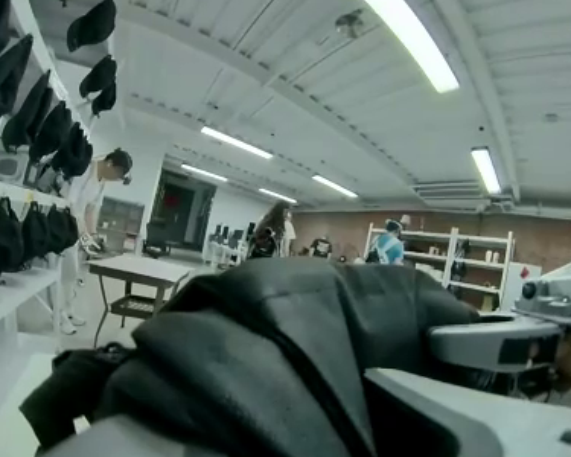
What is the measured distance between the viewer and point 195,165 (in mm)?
5312

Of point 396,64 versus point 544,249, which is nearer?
point 396,64

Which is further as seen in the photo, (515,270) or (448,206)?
(448,206)

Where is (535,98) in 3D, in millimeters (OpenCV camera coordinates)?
(2238, -1391, 1248)

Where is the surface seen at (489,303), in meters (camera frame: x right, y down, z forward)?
(3.280, 1.192, 2.653)

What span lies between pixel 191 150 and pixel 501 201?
21.110ft

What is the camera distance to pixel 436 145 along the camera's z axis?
9.075ft

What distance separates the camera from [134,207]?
4488mm

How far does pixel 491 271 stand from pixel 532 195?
1632 millimetres

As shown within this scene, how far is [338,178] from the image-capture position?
15.381 feet

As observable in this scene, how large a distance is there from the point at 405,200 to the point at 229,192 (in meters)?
3.94

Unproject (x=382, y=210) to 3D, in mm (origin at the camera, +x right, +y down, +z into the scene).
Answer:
(2002, -403, 4495)

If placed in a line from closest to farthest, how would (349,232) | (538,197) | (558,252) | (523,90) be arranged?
1. (523,90)
2. (558,252)
3. (538,197)
4. (349,232)

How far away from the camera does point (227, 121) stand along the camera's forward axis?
3.76 meters

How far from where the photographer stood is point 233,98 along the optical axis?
321.2 centimetres

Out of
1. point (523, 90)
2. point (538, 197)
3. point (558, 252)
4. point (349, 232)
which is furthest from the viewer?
point (349, 232)

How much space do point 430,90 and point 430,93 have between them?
49 millimetres

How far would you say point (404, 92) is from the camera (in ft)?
6.94

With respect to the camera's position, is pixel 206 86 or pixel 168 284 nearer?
pixel 168 284

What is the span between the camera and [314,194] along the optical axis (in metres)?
5.26

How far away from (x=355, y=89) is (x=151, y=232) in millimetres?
4710

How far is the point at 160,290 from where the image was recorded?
5.036 ft

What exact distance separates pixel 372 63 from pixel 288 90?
103.8 centimetres
